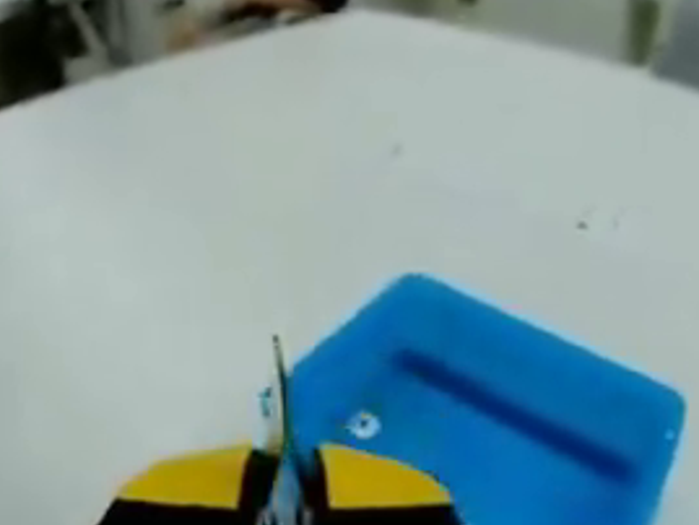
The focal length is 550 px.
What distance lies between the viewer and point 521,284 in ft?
1.286

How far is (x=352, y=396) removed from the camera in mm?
301

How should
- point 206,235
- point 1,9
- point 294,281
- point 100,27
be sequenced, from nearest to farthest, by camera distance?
1. point 294,281
2. point 206,235
3. point 1,9
4. point 100,27

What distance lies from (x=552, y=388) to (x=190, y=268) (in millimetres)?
261

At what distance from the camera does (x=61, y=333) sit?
0.328 m

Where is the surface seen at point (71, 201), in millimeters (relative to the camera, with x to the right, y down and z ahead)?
(-257, -51, 462)

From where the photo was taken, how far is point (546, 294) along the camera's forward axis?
38.2cm

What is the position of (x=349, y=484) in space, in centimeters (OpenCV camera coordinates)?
(0.1, 3.9, 9.2)

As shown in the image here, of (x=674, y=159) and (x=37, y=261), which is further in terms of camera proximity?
(x=674, y=159)

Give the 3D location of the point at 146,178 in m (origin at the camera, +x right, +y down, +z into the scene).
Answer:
(-0.195, -0.079, 0.500)

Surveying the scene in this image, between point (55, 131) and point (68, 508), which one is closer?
point (68, 508)

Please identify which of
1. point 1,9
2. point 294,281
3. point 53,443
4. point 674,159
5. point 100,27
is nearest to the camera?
point 53,443

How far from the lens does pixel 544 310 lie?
368mm

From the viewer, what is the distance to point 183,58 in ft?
2.716

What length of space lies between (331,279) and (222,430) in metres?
0.144

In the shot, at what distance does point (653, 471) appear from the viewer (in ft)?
0.696

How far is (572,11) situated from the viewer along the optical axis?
2223 millimetres

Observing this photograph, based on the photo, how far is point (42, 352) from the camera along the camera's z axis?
31.3 cm

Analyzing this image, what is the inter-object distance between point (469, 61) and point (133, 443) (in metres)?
0.768

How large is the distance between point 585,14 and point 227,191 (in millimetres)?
2343

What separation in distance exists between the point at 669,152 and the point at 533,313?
38.0 centimetres

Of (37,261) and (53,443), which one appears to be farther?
(37,261)

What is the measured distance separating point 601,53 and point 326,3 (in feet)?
4.325
